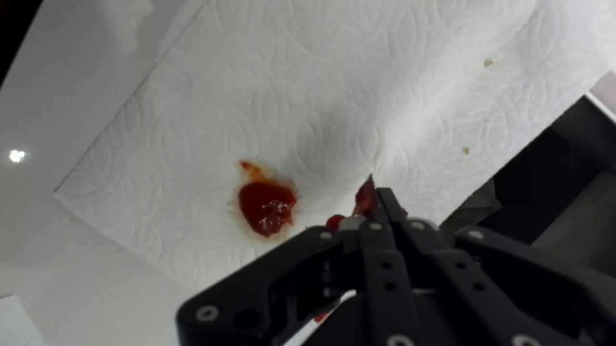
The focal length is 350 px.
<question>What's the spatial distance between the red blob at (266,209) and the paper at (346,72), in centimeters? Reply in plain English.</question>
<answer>The red blob at (266,209) and the paper at (346,72) sit about 9.0cm from each other.</answer>
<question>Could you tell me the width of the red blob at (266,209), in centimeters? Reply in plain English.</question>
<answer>To grasp the red blob at (266,209), the gripper must open about 3.6cm.</answer>
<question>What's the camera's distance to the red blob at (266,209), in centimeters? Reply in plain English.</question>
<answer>From the viewpoint of this photo, the red blob at (266,209) is 20.7cm away.</answer>
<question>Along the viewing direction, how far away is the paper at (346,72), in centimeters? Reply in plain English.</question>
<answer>From where the picture was taken, the paper at (346,72) is about 19.0cm away.</answer>
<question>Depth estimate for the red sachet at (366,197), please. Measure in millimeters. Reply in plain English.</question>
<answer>Looking through the camera, the red sachet at (366,197) is about 154mm away.</answer>
